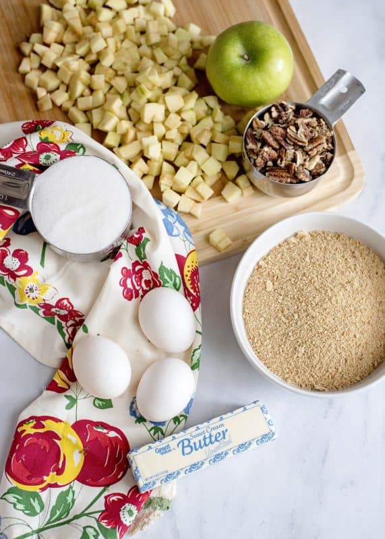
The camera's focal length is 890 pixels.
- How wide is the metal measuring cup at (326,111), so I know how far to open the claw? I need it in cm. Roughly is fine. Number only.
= 7
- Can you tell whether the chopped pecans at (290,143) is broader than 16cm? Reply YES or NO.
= NO
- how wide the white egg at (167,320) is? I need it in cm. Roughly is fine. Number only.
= 4
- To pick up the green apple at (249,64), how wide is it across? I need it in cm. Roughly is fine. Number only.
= 7
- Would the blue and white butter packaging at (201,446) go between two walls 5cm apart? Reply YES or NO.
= YES
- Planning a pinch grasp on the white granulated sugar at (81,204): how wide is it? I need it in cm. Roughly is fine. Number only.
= 8
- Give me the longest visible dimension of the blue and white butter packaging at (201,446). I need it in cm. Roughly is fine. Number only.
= 12
